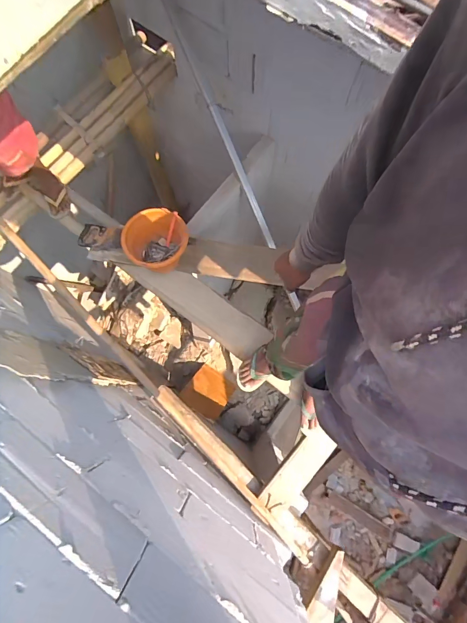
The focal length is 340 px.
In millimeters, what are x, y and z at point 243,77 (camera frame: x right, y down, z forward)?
(45, -1059, 1559)

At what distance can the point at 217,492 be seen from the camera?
124.7cm

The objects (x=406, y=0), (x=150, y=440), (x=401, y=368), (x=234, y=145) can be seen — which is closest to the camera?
(x=401, y=368)

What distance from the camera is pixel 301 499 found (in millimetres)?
1438

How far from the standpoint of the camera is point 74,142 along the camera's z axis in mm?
1772

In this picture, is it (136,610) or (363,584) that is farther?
(363,584)

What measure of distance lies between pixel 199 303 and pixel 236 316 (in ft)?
0.55

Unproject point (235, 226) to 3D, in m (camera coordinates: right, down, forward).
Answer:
(0.009, -0.457, 1.861)

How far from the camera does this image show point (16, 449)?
640 mm

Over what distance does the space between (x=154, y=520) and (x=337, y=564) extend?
831 millimetres

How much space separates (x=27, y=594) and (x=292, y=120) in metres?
1.99

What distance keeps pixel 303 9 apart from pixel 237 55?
1.19 meters

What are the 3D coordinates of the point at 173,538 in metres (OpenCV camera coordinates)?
(-0.131, 0.497, 0.752)

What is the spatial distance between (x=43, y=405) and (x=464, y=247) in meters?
1.00

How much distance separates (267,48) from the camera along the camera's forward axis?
143.6cm

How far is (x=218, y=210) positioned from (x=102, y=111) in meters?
0.79

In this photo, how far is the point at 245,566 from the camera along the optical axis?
89.5cm

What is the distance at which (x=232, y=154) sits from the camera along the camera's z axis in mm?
1731

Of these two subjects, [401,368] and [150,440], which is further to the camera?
[150,440]

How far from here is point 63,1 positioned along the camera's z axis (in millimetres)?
483

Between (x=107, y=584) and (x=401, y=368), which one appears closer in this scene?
(x=401, y=368)

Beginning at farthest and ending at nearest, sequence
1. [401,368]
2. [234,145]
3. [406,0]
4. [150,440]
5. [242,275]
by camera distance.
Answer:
1. [234,145]
2. [242,275]
3. [150,440]
4. [406,0]
5. [401,368]

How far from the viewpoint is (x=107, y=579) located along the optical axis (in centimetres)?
51.3
